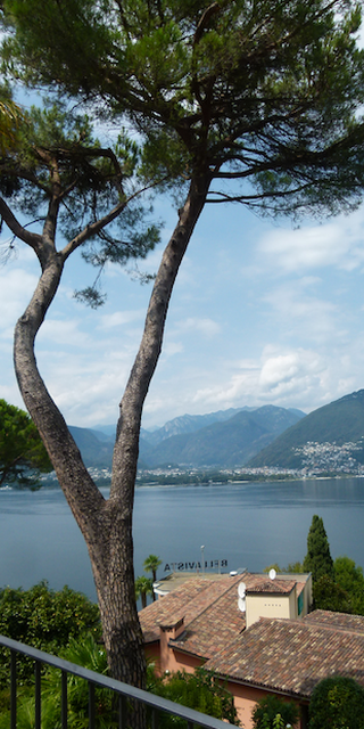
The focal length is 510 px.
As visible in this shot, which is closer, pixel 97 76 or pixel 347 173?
pixel 97 76

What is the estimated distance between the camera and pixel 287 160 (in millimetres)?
5207

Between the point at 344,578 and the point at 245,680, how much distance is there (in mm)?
21280

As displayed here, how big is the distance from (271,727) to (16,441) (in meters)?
8.06

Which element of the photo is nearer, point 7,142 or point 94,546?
point 94,546

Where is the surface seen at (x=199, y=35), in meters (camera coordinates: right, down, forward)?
(0.15, -2.80, 4.37)

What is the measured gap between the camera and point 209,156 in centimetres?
489

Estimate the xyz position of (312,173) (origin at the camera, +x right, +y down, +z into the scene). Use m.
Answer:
(1.37, -2.01, 5.39)

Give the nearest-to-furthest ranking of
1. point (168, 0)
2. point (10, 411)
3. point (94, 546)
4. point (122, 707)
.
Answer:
1. point (122, 707)
2. point (94, 546)
3. point (168, 0)
4. point (10, 411)

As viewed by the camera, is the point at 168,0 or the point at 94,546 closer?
the point at 94,546

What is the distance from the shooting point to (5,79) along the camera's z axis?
16.3 feet

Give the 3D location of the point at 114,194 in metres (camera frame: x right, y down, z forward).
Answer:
(-0.80, -2.00, 6.02)

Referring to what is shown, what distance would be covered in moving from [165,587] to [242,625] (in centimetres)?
1666

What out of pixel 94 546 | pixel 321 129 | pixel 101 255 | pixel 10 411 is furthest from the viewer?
pixel 10 411

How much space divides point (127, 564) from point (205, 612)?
12214 mm

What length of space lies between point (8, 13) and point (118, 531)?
3.95 meters

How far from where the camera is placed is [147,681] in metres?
3.56

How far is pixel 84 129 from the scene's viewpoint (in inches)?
218

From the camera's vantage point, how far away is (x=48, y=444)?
11.7ft

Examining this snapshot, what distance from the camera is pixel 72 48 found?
3.98 meters

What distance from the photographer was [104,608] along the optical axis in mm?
3252

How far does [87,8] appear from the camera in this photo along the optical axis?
3930mm

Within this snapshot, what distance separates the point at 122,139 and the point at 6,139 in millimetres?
1441
